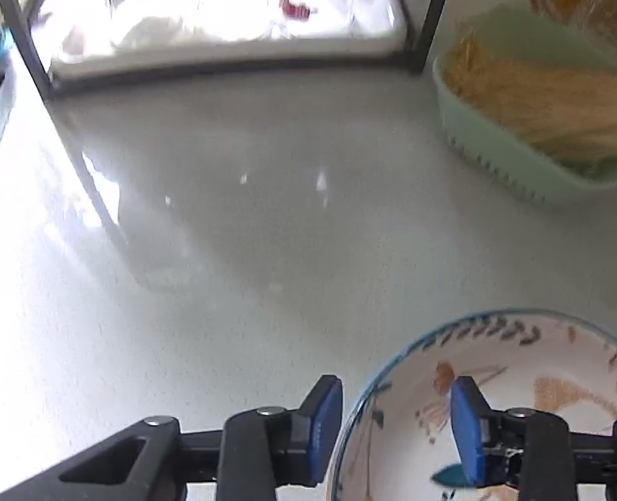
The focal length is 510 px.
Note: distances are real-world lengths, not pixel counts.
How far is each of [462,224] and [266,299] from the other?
0.427 feet

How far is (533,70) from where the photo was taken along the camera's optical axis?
0.960 ft

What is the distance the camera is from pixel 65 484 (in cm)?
6.9

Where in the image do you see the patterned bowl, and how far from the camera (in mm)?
(411, 461), 226 mm

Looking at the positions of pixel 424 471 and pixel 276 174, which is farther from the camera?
pixel 276 174

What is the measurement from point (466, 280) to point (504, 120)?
10.1 cm

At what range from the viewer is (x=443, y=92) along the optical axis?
0.280 m

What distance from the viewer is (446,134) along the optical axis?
323 mm

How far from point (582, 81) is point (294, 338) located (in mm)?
235

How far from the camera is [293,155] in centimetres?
33.0

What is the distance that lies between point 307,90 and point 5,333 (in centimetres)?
25.9

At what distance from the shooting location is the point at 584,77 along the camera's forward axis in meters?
0.276

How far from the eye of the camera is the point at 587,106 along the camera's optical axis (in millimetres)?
272

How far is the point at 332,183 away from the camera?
0.321 meters

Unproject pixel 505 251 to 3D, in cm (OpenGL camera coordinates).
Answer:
(12.3, 0.0, -30.4)

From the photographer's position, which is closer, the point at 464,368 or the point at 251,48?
the point at 464,368

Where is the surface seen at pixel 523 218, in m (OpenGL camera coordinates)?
(0.140, 0.022, -0.316)
